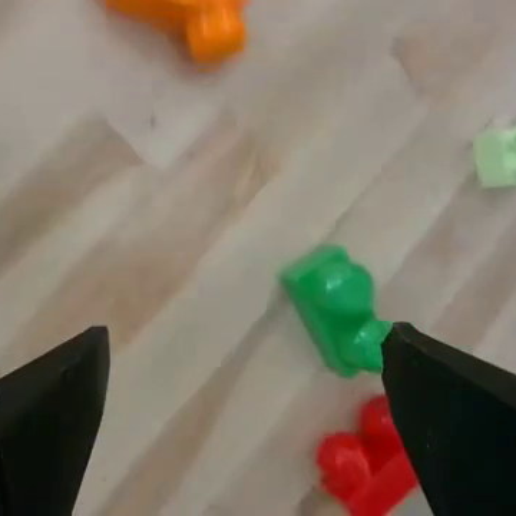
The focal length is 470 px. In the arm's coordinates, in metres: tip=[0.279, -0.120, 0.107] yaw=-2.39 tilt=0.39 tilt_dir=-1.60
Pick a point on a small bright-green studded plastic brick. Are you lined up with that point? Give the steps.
Small bright-green studded plastic brick: at (510, 149)
Where the gripper would land: (152, 284)
Error right in the image ≈ 0.199 m
Error up in the image ≈ 0.071 m
Image right, in the arm's axes = (cos(yaw), sin(yaw)) = (cos(-2.39), sin(-2.39)) = (-0.731, -0.683)
Image up, in the arm's axes = (-sin(yaw), cos(yaw)) = (0.683, -0.731)
Move = error right · image right + error up · image up = 0.199 · (-0.731, -0.683) + 0.071 · (0.683, -0.731) = (-0.097, -0.188) m
New position = tip + move = (0.279, -0.120) + (-0.097, -0.188) = (0.182, -0.308) m
Length of the move = √((-0.097)² + (-0.188)²) = 0.212 m
Lined up (within 0.02 m)? 0.212 ≥ 0.02, so no
